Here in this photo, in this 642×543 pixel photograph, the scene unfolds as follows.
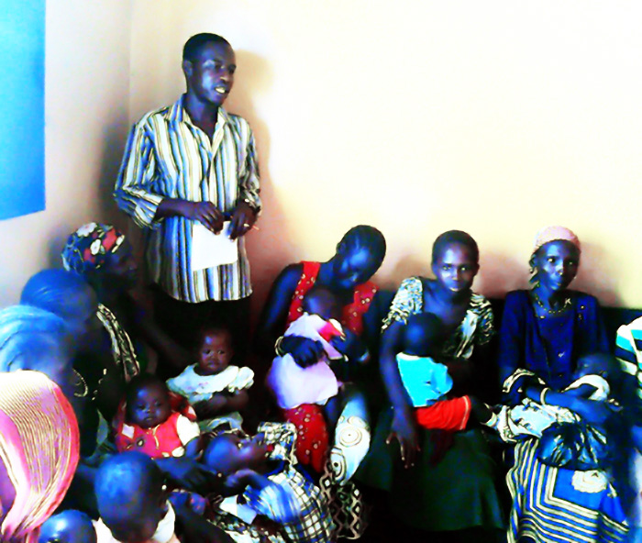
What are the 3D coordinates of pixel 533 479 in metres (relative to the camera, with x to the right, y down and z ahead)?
(0.65, 0.63, 1.90)

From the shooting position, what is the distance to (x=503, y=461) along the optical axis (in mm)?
2051

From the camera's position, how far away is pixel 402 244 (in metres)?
2.54

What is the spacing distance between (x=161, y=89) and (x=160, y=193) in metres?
0.54

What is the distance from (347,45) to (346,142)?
14.5 inches

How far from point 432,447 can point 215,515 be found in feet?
2.33

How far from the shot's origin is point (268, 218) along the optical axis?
2.56m

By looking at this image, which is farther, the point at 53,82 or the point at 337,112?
the point at 337,112

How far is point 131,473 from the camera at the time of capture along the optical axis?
4.00 feet

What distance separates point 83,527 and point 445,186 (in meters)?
1.80

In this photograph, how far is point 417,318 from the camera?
208 centimetres

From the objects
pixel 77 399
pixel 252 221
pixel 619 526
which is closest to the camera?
pixel 77 399

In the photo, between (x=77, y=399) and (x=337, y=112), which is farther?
(x=337, y=112)

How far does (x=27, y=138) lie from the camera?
1688 mm

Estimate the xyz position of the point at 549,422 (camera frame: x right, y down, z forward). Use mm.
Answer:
(716, 472, 1955)

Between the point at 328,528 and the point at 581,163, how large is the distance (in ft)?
5.39

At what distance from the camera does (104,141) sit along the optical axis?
2.25m

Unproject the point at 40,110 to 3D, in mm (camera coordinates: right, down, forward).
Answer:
(-786, -451, 1752)

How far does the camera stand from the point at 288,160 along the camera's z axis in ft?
8.26

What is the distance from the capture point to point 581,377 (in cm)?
205

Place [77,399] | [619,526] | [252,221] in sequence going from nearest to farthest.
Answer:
[77,399] → [619,526] → [252,221]

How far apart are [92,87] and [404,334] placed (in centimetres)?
134

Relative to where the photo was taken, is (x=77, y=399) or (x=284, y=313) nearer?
(x=77, y=399)
